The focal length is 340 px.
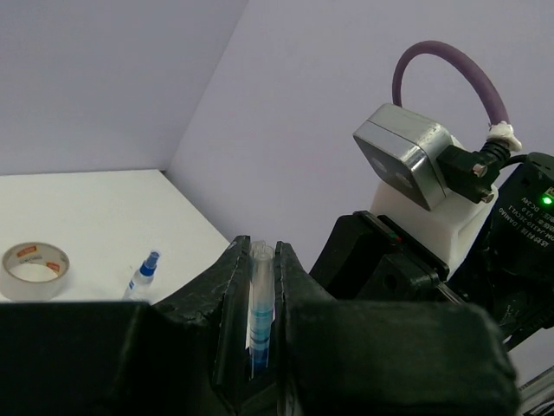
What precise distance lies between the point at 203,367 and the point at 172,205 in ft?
2.72

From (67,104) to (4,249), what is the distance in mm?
306

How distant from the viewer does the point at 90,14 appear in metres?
0.58

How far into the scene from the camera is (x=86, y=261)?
1.922ft

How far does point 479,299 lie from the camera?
18.8cm

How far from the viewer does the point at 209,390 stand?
0.07 metres

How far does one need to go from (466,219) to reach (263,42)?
0.79 meters

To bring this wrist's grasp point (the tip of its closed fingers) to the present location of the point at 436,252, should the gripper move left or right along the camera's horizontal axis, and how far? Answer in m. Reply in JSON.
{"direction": "right", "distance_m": 0.081}

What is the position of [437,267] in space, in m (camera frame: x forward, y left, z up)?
(0.152, -0.072, -0.025)

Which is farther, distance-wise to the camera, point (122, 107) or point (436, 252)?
point (122, 107)

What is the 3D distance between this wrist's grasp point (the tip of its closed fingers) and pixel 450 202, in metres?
0.09

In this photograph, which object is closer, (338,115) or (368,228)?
(368,228)

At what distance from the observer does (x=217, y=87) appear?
35.25 inches

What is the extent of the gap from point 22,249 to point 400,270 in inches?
22.91

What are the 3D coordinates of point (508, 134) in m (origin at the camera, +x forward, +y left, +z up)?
(0.138, -0.095, 0.031)

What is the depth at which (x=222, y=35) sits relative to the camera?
831 millimetres

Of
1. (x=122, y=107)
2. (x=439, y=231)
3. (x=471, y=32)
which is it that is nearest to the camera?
(x=439, y=231)

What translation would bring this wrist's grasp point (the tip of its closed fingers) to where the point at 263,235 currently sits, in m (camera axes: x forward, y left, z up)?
(0.741, 0.029, -0.046)

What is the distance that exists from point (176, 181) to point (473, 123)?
0.78m

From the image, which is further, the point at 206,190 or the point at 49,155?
the point at 206,190

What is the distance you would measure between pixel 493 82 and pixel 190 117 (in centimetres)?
72.2

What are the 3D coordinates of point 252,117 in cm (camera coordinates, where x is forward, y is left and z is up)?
(85.7, 6.2, 23.6)

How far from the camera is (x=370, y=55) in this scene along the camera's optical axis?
0.70m

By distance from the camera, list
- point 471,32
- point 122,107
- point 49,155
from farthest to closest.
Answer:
point 122,107 → point 49,155 → point 471,32

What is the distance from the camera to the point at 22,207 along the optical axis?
59.7cm

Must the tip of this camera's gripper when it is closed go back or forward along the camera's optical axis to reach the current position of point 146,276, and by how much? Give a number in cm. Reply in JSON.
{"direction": "forward", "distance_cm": 39.0}

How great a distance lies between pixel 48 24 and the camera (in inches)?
21.62
